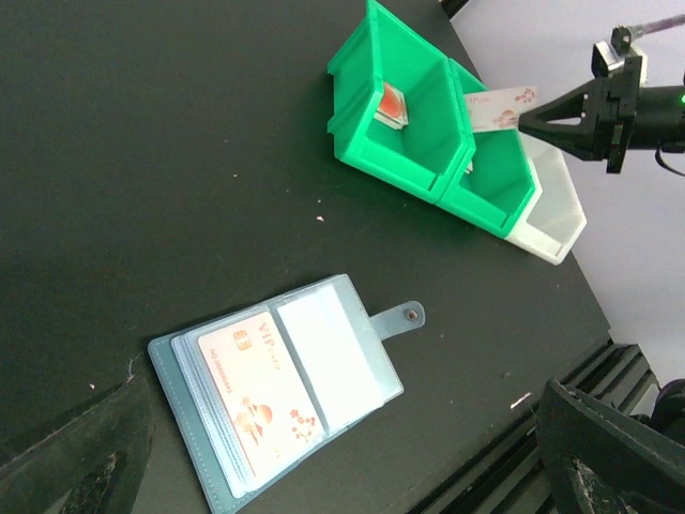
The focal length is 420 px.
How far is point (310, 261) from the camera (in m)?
0.34
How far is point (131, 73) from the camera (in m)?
0.30
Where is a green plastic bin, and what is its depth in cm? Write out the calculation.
Position in the image: (391, 53)
Opposite edges: (330, 63), (472, 151)
Size in pixels = √((472 - 330)² + (151 - 63)²) = 167 px
True size ≈ 17.6 cm
Depth = focal length × true size / size in pixels = 420 × 17.6 / 167 = 44.3 cm
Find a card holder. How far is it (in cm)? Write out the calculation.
Position in the image: (346, 374)
Opposite edges: (181, 430), (383, 350)
Size in pixels = √((383 - 181)² + (430 - 350)²) = 217 px
True size ≈ 14.0 cm
Depth = focal length × true size / size in pixels = 420 × 14.0 / 217 = 27.1 cm
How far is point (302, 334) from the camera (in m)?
0.29
